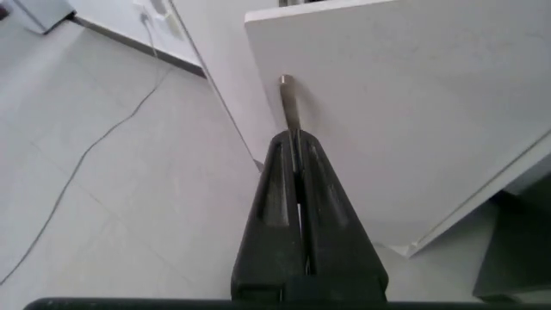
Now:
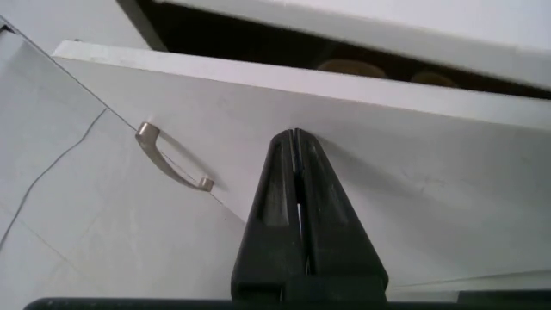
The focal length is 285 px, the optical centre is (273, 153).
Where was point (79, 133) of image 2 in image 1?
[129, 108]
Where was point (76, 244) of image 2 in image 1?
[124, 204]
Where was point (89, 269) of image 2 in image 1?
[136, 225]
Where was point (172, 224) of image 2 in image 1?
[213, 189]
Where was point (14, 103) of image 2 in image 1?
[72, 81]
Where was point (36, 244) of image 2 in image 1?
[89, 202]
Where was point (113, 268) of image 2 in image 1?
[157, 225]
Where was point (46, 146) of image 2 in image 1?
[99, 119]
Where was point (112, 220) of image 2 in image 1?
[157, 184]
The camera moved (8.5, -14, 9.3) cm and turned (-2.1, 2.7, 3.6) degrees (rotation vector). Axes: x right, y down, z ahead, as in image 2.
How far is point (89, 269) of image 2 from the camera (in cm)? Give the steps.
Same point in image 1: (136, 225)
Lens distortion: small
Corrected for the turn = (136, 225) rotated by (2.1, -2.7, -3.6) degrees = (125, 225)
Disparity in y = 225 - 269 = -44 px
Pixels from centre = 225 - 153 = 72 px
Depth = (focal length * move down - pixels from centre * move ahead) / disparity = (285 * (-14) - 72 * 9.3) / (-44) = (-3990 - 669.6) / (-44) = -4659.6 / (-44) = 105.9 cm
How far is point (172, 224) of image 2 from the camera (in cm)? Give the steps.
Same point in image 1: (213, 189)
Lens distortion: small
Corrected for the turn = (213, 189) rotated by (2.1, -2.7, -3.6) degrees = (201, 183)
Disparity in y = 183 - 224 = -41 px
Pixels from centre = 183 - 153 = 30 px
Depth = (focal length * move down - pixels from centre * move ahead) / disparity = (285 * (-14) - 30 * 9.3) / (-41) = (-3990 - 279) / (-41) = -4269 / (-41) = 104.1 cm
